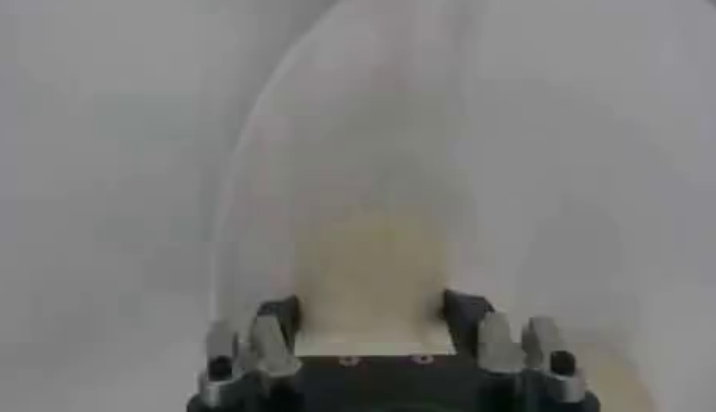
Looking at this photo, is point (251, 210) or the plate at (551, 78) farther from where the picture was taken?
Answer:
the plate at (551, 78)
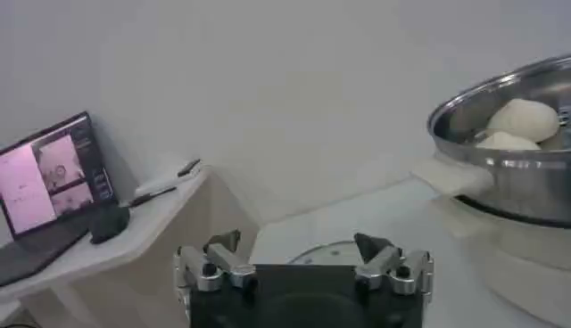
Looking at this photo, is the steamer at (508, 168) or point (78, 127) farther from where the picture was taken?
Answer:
point (78, 127)
